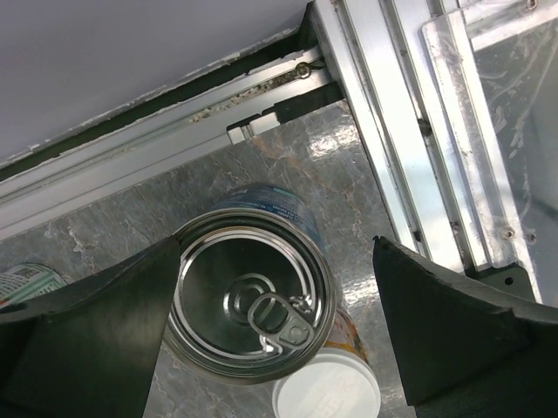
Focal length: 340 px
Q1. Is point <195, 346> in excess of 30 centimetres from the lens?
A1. no

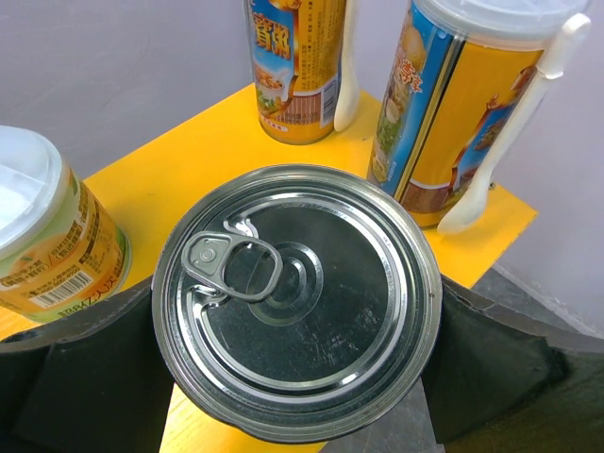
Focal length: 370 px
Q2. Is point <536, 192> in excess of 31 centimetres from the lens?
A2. yes

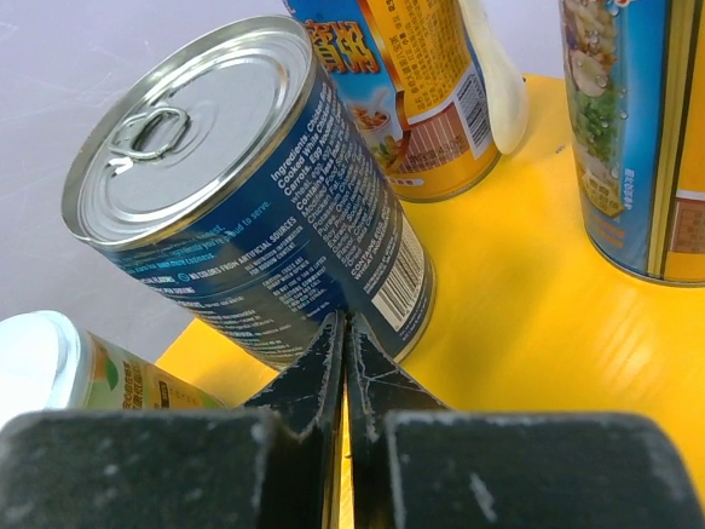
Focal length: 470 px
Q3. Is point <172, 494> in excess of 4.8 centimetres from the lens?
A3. no

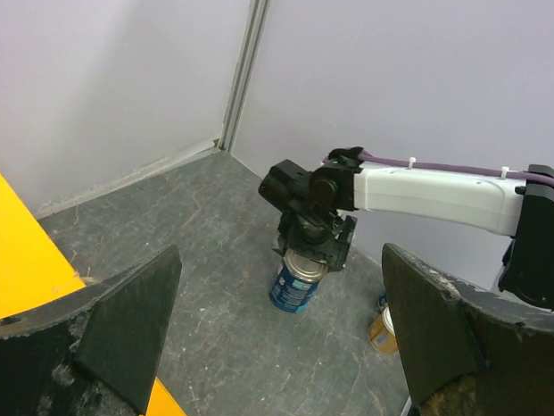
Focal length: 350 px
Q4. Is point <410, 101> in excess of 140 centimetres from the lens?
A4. no

